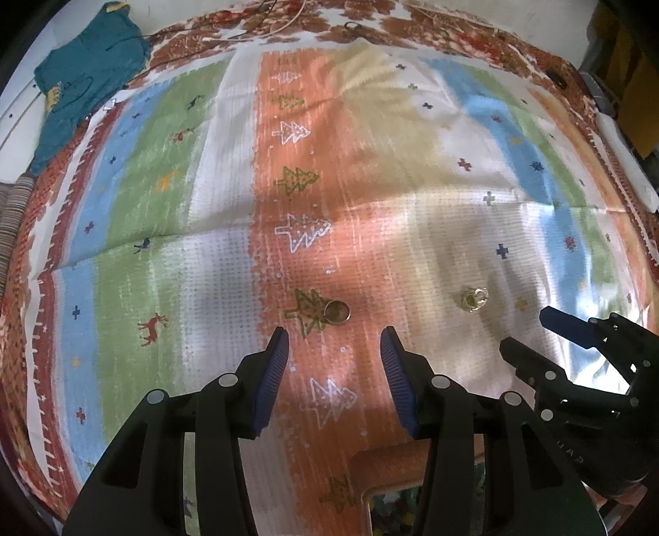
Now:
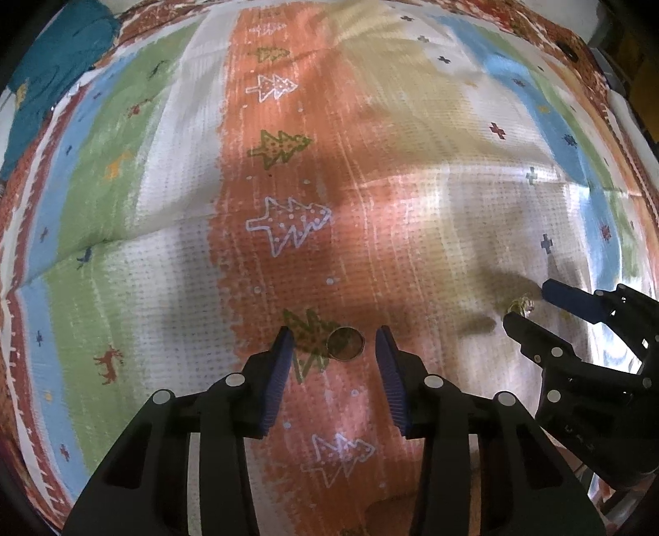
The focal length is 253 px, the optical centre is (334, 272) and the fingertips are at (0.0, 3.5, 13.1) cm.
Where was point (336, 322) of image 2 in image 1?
[331, 299]
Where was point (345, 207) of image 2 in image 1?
[340, 222]
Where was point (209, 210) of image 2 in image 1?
[249, 219]
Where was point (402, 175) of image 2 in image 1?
[380, 201]
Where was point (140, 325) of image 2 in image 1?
[187, 296]
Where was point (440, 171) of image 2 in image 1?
[408, 198]
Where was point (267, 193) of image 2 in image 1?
[288, 211]
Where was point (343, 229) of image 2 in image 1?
[338, 237]
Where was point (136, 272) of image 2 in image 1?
[190, 258]
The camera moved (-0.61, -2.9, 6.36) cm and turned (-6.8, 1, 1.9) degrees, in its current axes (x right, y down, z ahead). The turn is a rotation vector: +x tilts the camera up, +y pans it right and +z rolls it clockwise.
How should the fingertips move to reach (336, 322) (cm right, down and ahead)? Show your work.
In image 1: (331, 299)
Lens distortion: small
Corrected for the turn = (331, 299) rotated by (6.8, -1, -1.9) degrees = (327, 269)
Disparity in y = 269 - 322 = -53 px
Pixels from centre = 269 - 272 = -3 px
Depth = (focal length · move down - pixels from centre · move ahead) / disparity = (253 · (-2.9) - (-3) · 6.36) / (-53) = (-733.7 - (-19.08)) / (-53) = -714.62 / (-53) = 13.5 cm
Right of the camera = (x - centre x) · depth / focal length = (336 - 334) · 13.5 / 253 = 0.1 cm
Down from the camera = (y - centre y) · depth / focal length = (322 - 272) · 13.5 / 253 = 2.7 cm
From the fingertips = (right, down, depth) - fingertips = (0.1, 2.7, 13.5) - (0.0, 3.5, 13.1) = (0.1, -0.8, 0.4) cm
Would closing now pinch that exact spot? maybe
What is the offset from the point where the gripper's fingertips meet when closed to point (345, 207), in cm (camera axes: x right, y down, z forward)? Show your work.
In image 1: (340, 222)
Lens distortion: small
Corrected for the turn = (340, 222) rotated by (6.8, -1, -1.9) degrees = (333, 190)
Disparity in y = 190 - 207 = -17 px
Pixels from centre = 190 - 272 = -82 px
Depth = (focal length · move down - pixels from centre · move ahead) / disparity = (253 · (-2.9) - (-82) · 6.36) / (-17) = (-733.7 - (-521.52)) / (-17) = -212.18 / (-17) = 12.5 cm
Right of the camera = (x - centre x) · depth / focal length = (345 - 334) · 12.5 / 253 = 0.5 cm
Down from the camera = (y - centre y) · depth / focal length = (207 - 272) · 12.5 / 253 = -3.2 cm
From the fingertips = (right, down, depth) - fingertips = (0.5, -3.2, 12.5) - (0.0, 3.5, 13.1) = (0.5, -6.7, -0.6) cm
Would closing now pinch that exact spot? no
